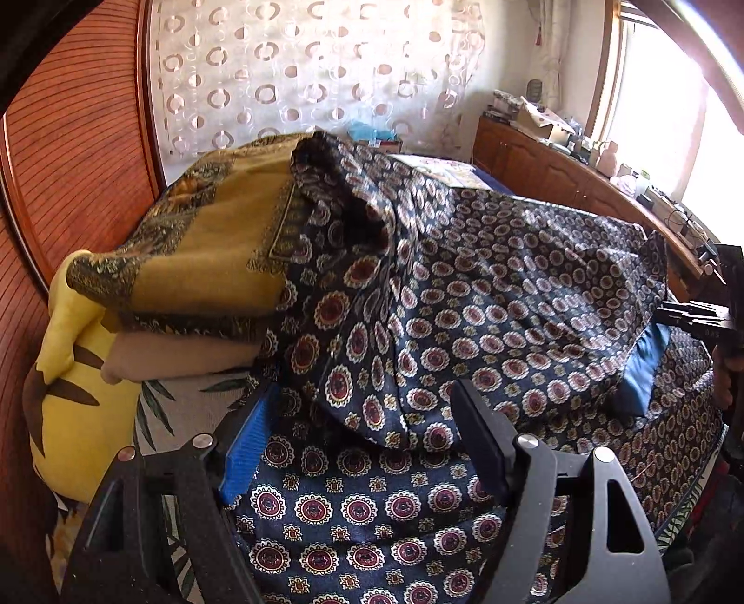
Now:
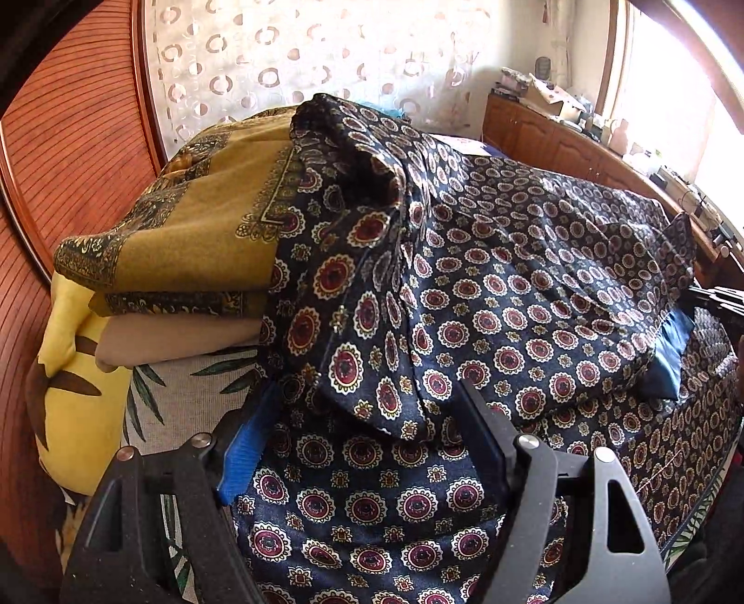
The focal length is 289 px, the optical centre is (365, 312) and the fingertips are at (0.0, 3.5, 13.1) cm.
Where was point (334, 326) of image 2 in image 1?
[331, 352]
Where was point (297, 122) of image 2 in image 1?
[297, 156]
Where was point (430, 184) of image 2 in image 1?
[418, 219]
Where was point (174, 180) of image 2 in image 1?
[180, 205]
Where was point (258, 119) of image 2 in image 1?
[260, 148]
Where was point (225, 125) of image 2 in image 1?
[227, 149]
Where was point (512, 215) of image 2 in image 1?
[493, 247]
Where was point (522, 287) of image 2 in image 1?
[499, 316]
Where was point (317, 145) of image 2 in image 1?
[317, 183]
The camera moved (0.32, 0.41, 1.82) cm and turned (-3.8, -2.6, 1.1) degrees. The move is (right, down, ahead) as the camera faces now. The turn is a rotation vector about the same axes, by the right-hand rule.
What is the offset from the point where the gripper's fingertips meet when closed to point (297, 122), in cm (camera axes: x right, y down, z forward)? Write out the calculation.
Same point in image 1: (297, 156)
Lens distortion: too large to triangulate
Depth by eye ≈ 16.3 cm
Right of the camera ≈ -4.7 cm
Down from the camera ≈ -13.1 cm
Offset = (right, down, depth) - fingertips = (-4.7, -13.1, 16.3) - (0.0, 3.5, 13.1) = (-4.7, -16.6, 3.2) cm
Between the fingers? no
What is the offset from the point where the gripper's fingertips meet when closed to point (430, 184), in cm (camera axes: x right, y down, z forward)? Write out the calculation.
Same point in image 1: (418, 219)
Lens distortion: too large to triangulate
Depth by eye ≈ 18.1 cm
Right of the camera ≈ 4.5 cm
Down from the camera ≈ -8.8 cm
Offset = (right, down, depth) - fingertips = (4.5, -8.8, 18.1) - (0.0, 3.5, 13.1) = (4.5, -12.3, 5.0) cm
Between the fingers? no
